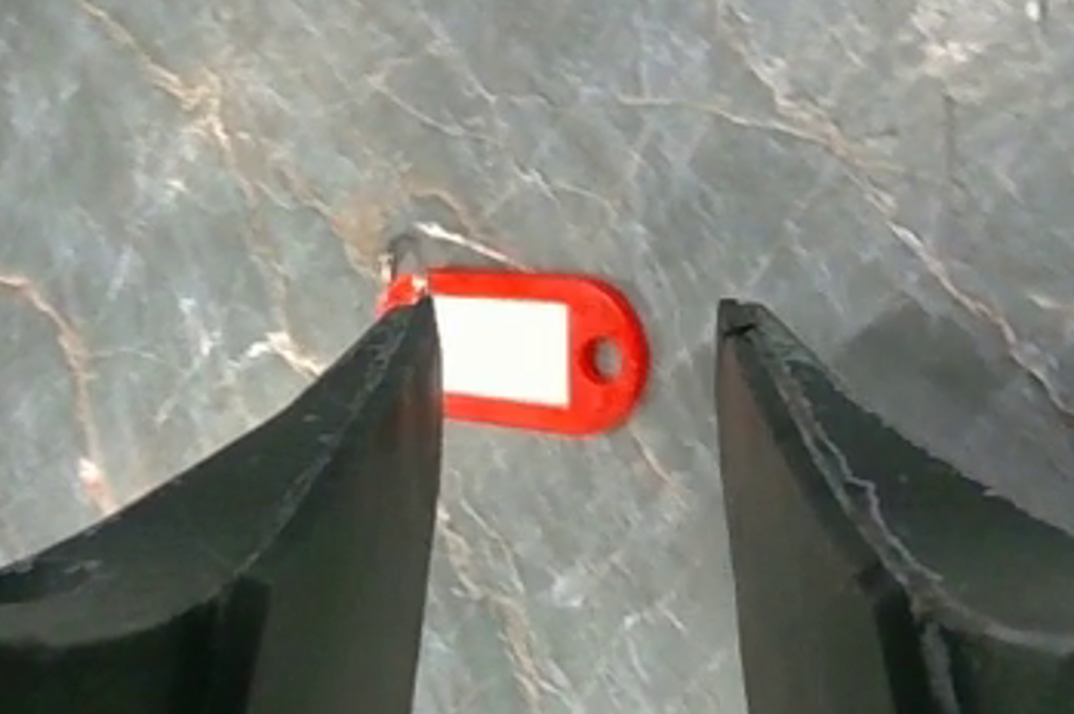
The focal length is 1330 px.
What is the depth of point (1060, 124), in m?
0.14
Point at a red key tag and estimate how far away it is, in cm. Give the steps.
Location: (546, 352)
Opposite edges: (507, 427), (518, 273)
Size in pixels = √((518 - 507)² + (427 - 273)²) = 154 px
Real size ≈ 2.2 cm
Distance = focal length × real size / size in pixels = 1330 × 2.2 / 154 = 19.0 cm
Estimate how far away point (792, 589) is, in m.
0.10
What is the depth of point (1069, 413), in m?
0.14
